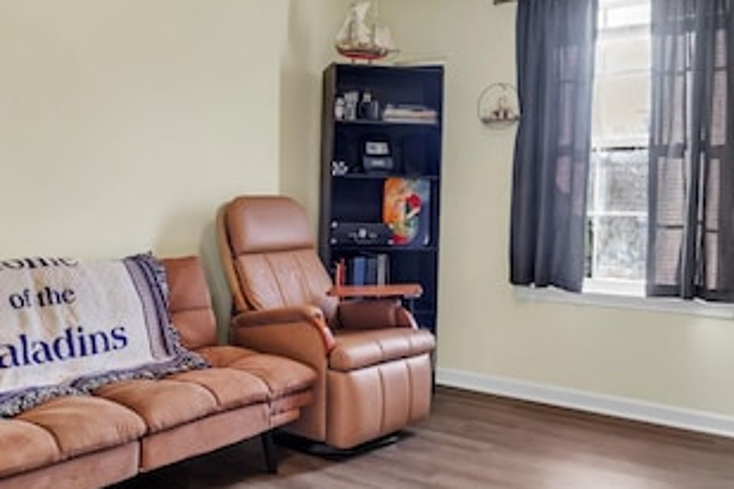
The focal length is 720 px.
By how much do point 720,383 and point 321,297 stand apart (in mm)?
2037

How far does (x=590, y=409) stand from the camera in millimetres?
4174

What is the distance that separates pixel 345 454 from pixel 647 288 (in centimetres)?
183

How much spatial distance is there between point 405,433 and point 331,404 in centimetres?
67

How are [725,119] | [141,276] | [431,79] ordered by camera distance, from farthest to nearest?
1. [431,79]
2. [725,119]
3. [141,276]

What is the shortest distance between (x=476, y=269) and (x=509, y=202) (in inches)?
18.0

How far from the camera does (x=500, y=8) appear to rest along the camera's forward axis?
438 cm

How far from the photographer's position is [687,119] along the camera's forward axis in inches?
148

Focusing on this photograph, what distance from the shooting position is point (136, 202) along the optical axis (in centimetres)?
332

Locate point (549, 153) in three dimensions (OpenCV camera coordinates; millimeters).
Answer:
(1006, -516, 4162)

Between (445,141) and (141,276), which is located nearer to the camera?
(141,276)

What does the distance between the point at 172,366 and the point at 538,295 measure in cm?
231

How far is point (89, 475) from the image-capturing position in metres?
2.15

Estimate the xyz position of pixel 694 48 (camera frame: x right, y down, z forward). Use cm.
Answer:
(160, -97, 374)

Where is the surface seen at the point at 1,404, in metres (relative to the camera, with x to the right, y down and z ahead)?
(-1.20, 0.53, 2.25)

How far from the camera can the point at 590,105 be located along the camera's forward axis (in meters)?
4.07

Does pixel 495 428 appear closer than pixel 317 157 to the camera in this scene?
Yes

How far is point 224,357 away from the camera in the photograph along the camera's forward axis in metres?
3.09

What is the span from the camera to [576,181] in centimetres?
411

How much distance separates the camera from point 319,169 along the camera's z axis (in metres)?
4.61

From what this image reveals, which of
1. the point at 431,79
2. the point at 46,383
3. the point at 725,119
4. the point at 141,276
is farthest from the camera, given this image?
the point at 431,79

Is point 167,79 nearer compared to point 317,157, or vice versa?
point 167,79

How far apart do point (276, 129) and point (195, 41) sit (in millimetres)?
785
